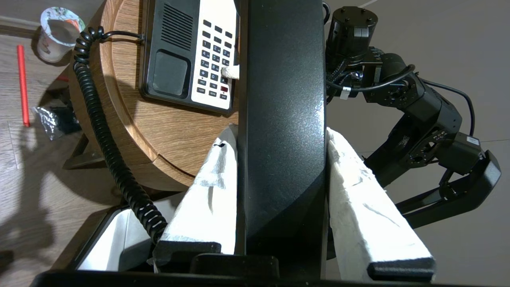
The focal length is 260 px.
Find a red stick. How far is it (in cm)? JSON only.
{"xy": [23, 84], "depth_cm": 72.2}
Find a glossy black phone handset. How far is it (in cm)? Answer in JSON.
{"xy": [283, 99], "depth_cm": 9.5}
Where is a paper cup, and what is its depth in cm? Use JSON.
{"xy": [60, 32], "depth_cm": 66.5}
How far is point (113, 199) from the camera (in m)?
0.87
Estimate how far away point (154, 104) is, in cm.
36.9
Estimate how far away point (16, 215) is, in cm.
68.7
